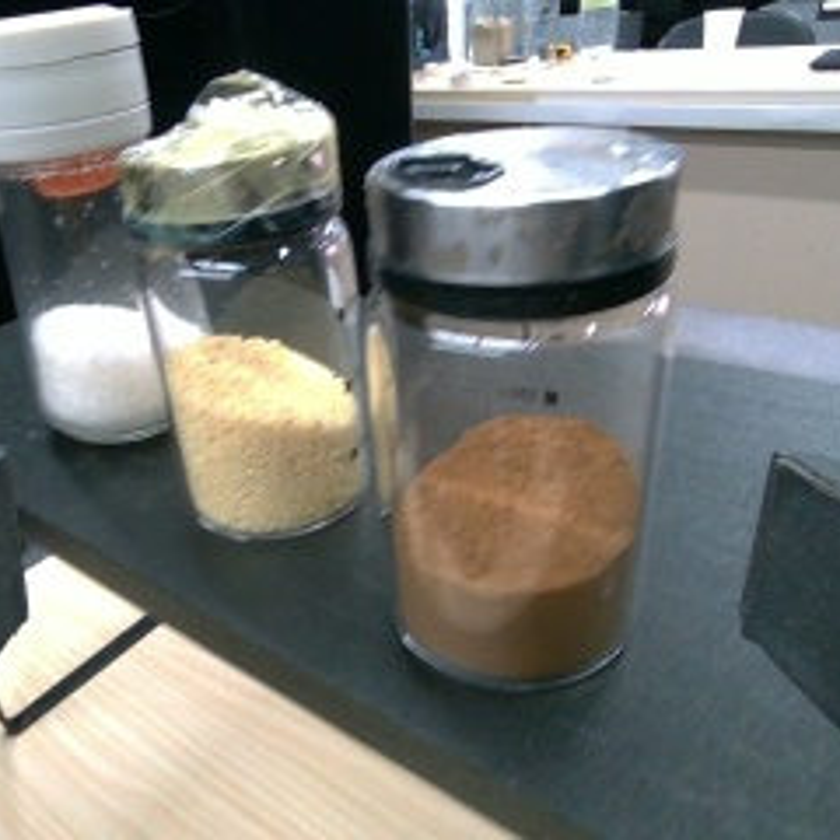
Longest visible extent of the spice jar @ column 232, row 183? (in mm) about 121 mm
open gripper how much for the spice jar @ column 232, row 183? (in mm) about 54 mm
